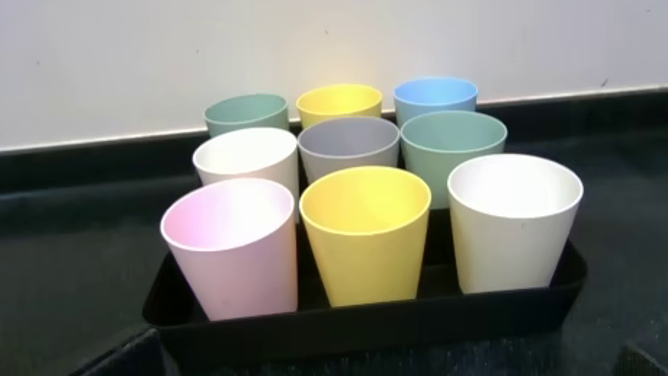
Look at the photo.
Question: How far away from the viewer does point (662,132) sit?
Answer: The camera is 50.0 cm from point (662,132).

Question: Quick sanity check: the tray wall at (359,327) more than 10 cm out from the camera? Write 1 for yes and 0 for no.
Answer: 1

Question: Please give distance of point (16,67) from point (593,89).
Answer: My estimate is 56.7 cm.

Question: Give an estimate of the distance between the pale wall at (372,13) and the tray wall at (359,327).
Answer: 30.4 cm or so.

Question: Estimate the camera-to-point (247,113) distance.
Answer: Somewhere near 44.1 cm.

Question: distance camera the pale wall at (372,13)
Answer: Around 44.8 cm.

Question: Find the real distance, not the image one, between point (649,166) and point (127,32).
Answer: About 50.6 cm, straight-line.

